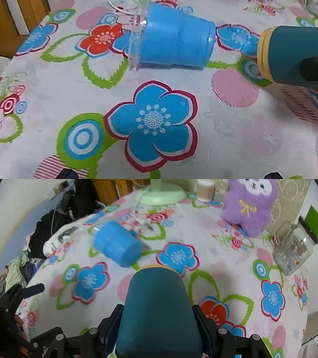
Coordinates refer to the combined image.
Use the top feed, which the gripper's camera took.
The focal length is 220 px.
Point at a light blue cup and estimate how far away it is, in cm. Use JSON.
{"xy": [174, 43], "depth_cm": 20.3}
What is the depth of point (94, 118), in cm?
20.0
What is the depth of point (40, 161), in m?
0.169
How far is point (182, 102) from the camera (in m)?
0.215
